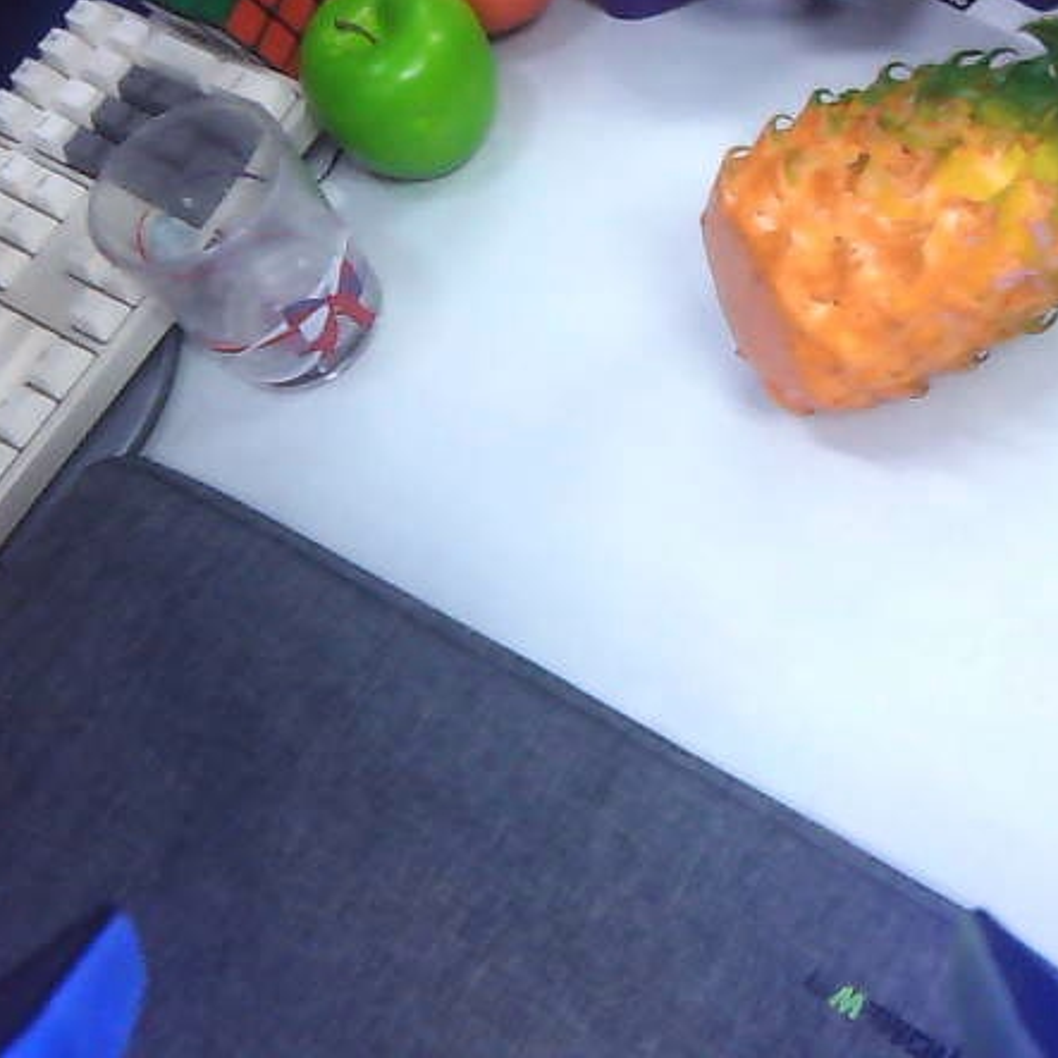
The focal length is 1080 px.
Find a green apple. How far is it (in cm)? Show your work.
Position in the image: (397, 65)
Opposite edges: (321, 120), (484, 31)
Apparent size = √((484 - 321)² + (120 - 31)²) = 186 px
True size ≈ 7.8 cm
Distance from the camera = focal length · true size / apparent size = 1080 · 7.8 / 186 = 45.3 cm
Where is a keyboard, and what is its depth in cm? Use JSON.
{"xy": [5, 330], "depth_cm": 44.0}
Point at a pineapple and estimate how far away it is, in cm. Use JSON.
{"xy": [913, 223], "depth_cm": 31.3}
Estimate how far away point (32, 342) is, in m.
0.438
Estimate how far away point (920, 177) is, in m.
0.314
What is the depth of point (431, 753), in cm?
34.8
